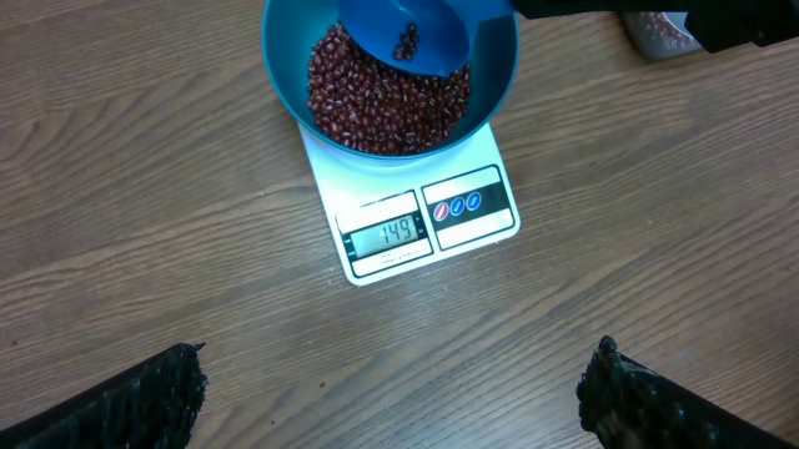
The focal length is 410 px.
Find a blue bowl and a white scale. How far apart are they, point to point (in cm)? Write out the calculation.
Blue bowl: pixel (286, 86), depth ≈ 27.5 cm
White scale: pixel (425, 218), depth ≈ 33.6 cm
Difference across the image ≈ 13.2 cm
Depth difference = 33.6 − 27.5 = 6.1 cm
Distance = √(difference across the image² + depth difference²) = √(13.2² + 6.1²) = 14.5 cm
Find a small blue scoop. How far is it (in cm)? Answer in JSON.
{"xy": [406, 30], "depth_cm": 27.6}
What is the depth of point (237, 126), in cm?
35.4
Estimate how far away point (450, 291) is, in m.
0.349
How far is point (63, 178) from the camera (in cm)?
34.0
